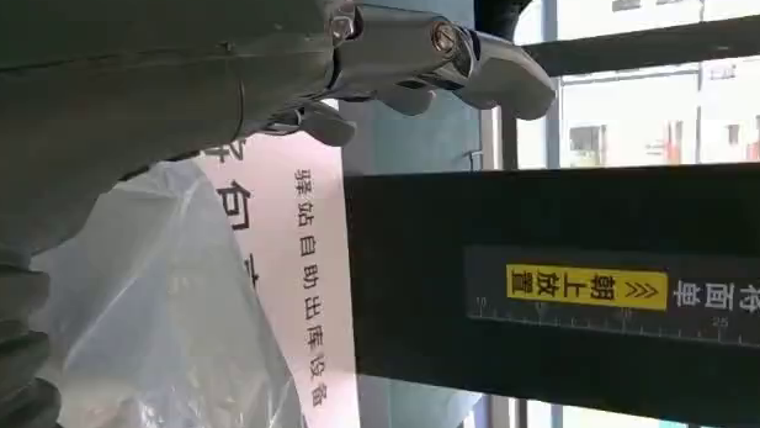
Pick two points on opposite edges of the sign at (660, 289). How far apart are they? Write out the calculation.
Actual size ≈ 4.5 cm
Edges: (658, 337), (663, 256)
Size in pixels = √((663 - 658)² + (337 - 256)²) = 81 px
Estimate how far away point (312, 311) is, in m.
0.333
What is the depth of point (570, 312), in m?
0.305
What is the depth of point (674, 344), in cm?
28.1
